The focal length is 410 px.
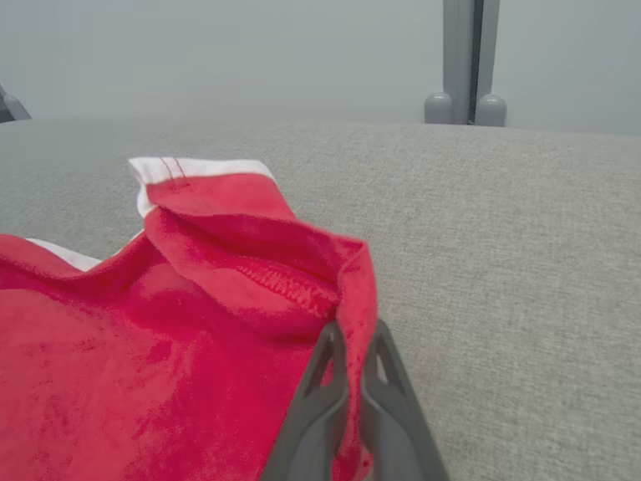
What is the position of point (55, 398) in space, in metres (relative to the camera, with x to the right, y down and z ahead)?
(-0.088, 0.052, 0.135)

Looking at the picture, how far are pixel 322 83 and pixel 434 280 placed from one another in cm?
55.0

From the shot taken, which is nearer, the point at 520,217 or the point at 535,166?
the point at 520,217

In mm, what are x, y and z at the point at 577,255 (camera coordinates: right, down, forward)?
(115, 6, 178)

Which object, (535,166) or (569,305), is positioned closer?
(569,305)

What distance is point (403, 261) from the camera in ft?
0.63

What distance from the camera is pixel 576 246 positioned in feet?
0.60

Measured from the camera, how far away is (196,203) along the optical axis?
16.0cm

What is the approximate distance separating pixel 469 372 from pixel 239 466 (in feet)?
0.28

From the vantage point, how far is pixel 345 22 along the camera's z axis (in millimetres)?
590

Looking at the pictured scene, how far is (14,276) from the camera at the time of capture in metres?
0.17

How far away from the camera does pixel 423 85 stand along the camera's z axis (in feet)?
1.97

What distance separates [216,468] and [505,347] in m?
0.11

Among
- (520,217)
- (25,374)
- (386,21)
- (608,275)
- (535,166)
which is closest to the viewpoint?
(25,374)

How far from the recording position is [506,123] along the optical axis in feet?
1.90

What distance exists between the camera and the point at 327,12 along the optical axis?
59.2 centimetres

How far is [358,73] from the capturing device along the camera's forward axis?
0.63 m

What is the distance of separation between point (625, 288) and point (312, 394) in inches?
5.98

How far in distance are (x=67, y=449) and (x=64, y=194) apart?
234 millimetres

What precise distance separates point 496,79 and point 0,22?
0.91 metres

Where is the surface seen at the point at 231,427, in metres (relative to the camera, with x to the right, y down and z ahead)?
(-0.029, 0.060, 0.128)

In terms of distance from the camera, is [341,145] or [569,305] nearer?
[569,305]

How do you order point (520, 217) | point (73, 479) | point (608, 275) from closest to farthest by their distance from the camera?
1. point (73, 479)
2. point (608, 275)
3. point (520, 217)
